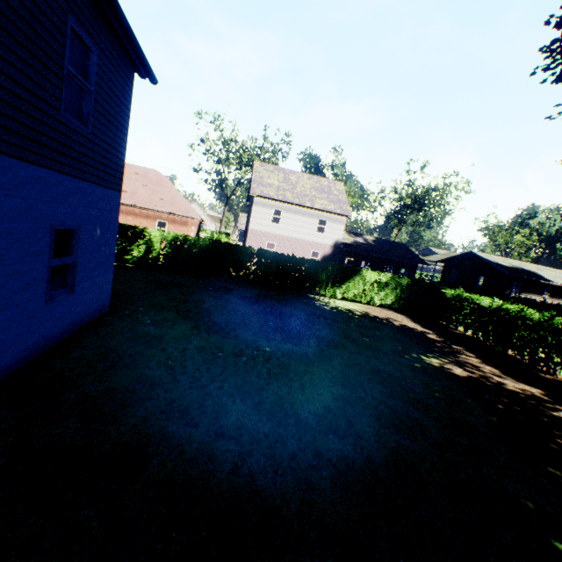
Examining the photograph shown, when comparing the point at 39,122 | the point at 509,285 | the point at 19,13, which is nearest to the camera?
the point at 19,13

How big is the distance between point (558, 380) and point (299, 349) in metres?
10.2

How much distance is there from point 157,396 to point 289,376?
294cm

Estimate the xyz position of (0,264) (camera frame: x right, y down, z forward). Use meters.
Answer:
(-4.15, -0.24, 4.16)

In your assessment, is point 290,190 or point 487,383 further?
point 290,190

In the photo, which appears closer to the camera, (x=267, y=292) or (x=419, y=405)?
(x=419, y=405)

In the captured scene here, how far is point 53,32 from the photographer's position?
4414 mm

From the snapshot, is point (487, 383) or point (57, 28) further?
point (487, 383)

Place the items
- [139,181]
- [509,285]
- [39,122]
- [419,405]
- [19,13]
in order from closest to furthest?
[19,13]
[39,122]
[419,405]
[139,181]
[509,285]

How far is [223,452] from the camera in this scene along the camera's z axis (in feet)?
13.2

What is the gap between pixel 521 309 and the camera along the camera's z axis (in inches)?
466

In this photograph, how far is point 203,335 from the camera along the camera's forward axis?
26.6 feet

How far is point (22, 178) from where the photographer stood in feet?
14.1

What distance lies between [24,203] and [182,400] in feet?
13.4

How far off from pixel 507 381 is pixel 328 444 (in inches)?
324

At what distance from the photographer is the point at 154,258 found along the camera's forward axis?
52.7 ft

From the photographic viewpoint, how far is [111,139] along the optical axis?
6.91m

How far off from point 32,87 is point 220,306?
832cm

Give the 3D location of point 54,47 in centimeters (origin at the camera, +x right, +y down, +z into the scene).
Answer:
(-363, -374, 451)

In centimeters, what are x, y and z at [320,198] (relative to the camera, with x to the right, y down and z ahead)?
(435, -923, 3127)

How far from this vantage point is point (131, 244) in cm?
1558

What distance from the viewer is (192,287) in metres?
13.6

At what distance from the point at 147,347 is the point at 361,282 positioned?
1406cm
